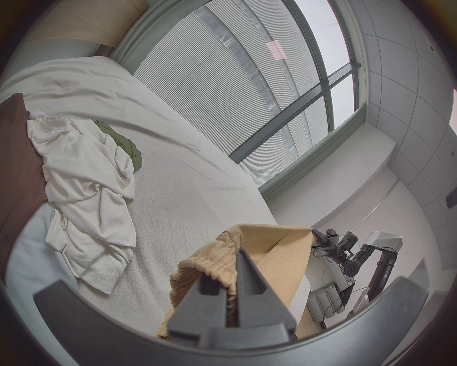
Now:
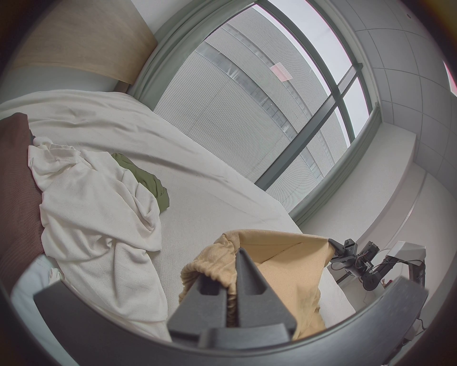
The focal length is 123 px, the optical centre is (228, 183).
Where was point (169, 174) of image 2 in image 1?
[144, 140]
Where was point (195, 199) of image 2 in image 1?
[164, 163]
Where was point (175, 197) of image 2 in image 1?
[147, 160]
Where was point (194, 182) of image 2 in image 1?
[166, 148]
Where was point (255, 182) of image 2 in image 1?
[229, 155]
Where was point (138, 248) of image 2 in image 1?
[117, 193]
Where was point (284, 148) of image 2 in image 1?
[262, 126]
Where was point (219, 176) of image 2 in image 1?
[191, 144]
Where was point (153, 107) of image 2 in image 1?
[133, 71]
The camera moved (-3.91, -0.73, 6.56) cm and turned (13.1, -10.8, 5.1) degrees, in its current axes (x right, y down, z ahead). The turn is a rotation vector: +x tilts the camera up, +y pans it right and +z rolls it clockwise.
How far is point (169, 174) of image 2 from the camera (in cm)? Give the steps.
Match in image 1: (144, 140)
Lens distortion: too large to triangulate
Estimated depth ~ 34.6 cm
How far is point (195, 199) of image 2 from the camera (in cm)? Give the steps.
Match in image 1: (164, 163)
Lens distortion: small
With the camera's turn undone = (164, 163) rotated by (-13.1, 10.8, -5.1) degrees = (191, 196)
Shift in x = 191 - 195 = -4 px, too small to triangulate
Estimated depth ~ 34.2 cm
